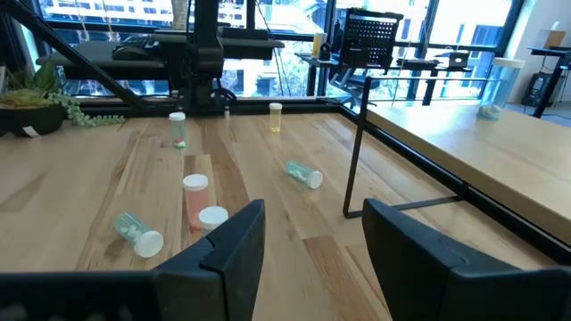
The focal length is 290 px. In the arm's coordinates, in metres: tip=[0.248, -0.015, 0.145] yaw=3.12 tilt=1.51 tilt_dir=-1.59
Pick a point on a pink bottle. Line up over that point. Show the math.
Pink bottle: pixel (194, 182)
Where the gripper would land: below the image
Offset right in the image ≈ -0.110 m
Offset up in the image ≈ 0.183 m
Image right, in the arm's axes = (cos(yaw), sin(yaw)) = (cos(3.12), sin(3.12)) = (-1.000, 0.022)
Image up, in the arm's axes = (-sin(yaw), cos(yaw)) = (-0.022, -1.000)
Move = offset right × image right + offset up × image up = -0.110 × (-1.000, 0.022) + 0.183 × (-0.022, -1.000) = (0.106, -0.185) m
New position = tip + move = (0.248, -0.015) + (0.106, -0.185) = (0.354, -0.200) m
Distance to move = √(0.106² + (-0.185)²) = 0.213 m
Already lined up (within 0.02 m)? 0.213 ≥ 0.02, so no
